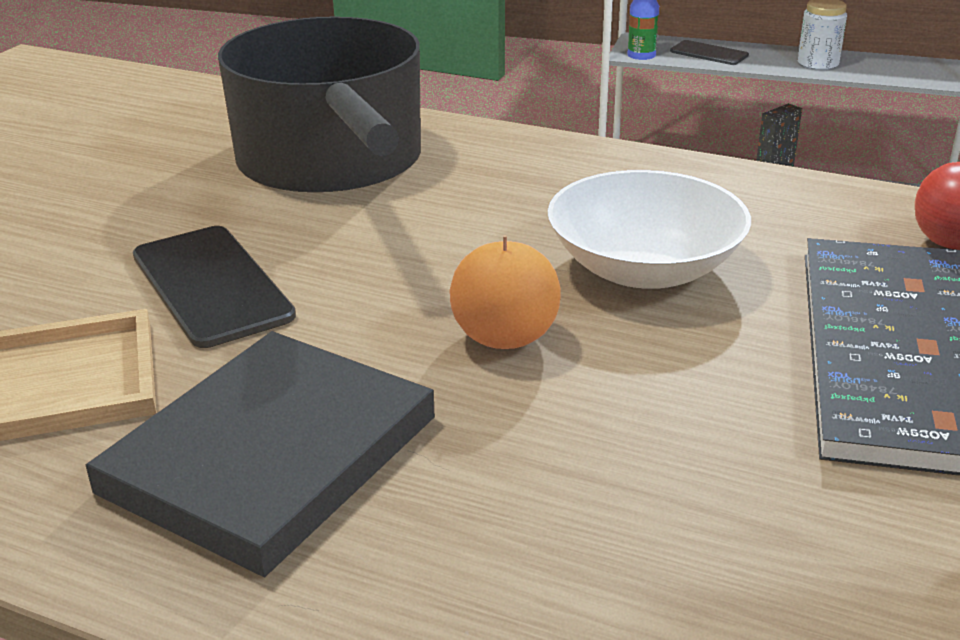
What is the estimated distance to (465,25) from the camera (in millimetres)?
3127

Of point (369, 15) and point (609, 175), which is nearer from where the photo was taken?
point (609, 175)

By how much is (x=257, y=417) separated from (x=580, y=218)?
316 millimetres

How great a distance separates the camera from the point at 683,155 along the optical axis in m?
1.002

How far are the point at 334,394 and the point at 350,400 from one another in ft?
0.038

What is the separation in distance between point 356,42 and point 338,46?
18 millimetres

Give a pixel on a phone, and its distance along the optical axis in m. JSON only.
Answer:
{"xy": [213, 286], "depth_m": 0.807}

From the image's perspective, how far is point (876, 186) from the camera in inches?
37.23

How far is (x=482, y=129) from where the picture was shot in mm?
1056

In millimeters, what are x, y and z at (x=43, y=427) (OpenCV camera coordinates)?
(-259, 64, 679)

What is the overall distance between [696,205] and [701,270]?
101 millimetres

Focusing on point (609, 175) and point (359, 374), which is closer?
point (359, 374)

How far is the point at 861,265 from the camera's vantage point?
807 mm

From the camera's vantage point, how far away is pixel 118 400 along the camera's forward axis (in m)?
0.687

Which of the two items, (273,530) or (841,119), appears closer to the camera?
(273,530)

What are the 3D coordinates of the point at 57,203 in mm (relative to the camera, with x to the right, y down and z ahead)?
(-347, -96, 939)

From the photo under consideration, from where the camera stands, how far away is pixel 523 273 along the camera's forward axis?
2.339ft

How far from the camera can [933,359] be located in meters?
0.708

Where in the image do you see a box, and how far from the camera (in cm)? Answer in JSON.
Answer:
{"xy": [262, 449], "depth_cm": 63.0}
